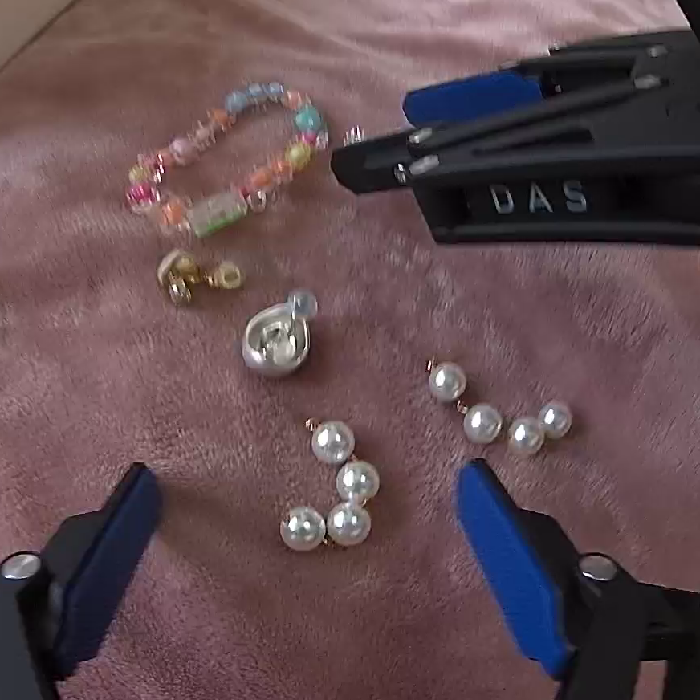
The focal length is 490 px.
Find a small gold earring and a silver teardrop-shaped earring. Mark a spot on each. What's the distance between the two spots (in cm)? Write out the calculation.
Small gold earring: at (189, 274), depth ≈ 15.1 cm
Silver teardrop-shaped earring: at (276, 338), depth ≈ 14.3 cm
Difference across the image ≈ 3.4 cm
Depth difference = 15.1 - 14.3 = 0.8 cm
Distance = √(difference across the image² + depth difference²) = √(3.4² + 0.8²) = 3.5 cm
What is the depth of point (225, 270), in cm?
15.3
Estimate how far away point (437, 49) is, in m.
0.213
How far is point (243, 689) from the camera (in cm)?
9.7
